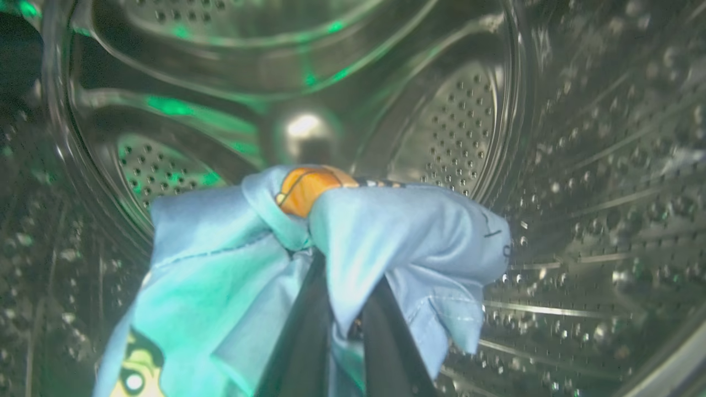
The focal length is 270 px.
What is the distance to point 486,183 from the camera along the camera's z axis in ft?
1.078

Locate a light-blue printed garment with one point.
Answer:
(396,231)
